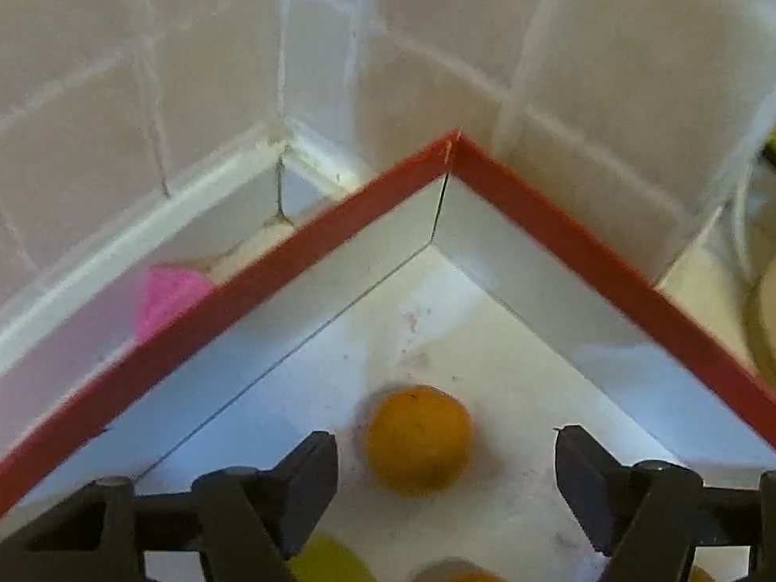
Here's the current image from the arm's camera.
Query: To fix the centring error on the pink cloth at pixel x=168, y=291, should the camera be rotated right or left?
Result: Left
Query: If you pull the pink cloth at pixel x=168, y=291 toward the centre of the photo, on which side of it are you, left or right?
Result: Right
